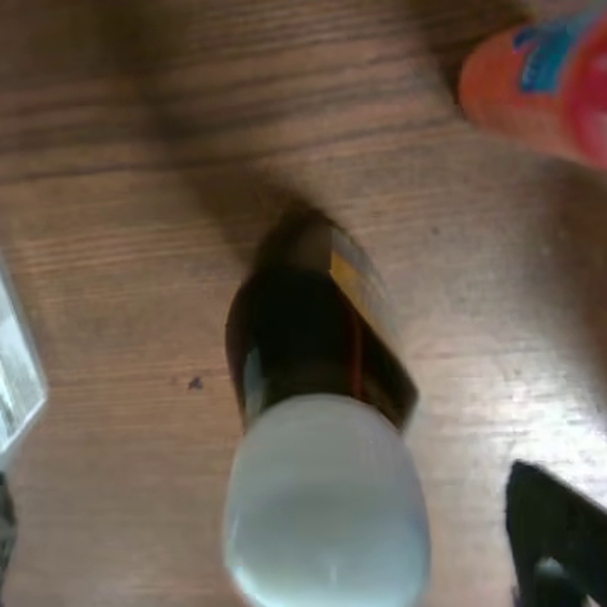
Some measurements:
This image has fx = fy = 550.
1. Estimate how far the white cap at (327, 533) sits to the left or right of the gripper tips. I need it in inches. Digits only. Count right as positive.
0.5
